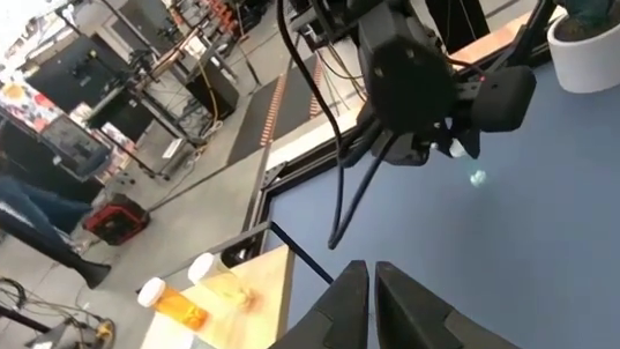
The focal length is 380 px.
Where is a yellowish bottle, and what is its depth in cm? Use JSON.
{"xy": [209, 273], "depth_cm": 31.5}
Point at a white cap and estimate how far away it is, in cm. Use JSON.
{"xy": [155, 287], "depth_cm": 34.3}
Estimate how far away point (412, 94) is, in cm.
27.1
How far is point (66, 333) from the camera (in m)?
2.721
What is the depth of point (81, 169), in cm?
378.0
